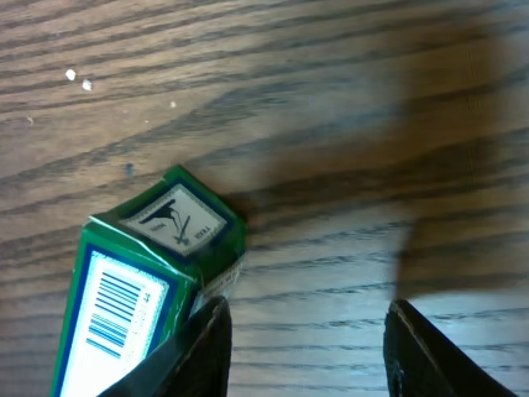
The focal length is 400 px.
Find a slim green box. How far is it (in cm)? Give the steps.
Position in the image: (162, 246)
Opposite edges: (61, 333), (222, 203)
Span in pixels = √((222 - 61)² + (333 - 203)²) = 207 px
Physical span ≈ 4.9 cm
Distance = focal length × physical span / span in pixels = 400 × 4.9 / 207 = 9.5 cm
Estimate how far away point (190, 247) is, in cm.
9.1
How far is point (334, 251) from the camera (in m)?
0.104
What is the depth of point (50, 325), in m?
0.143
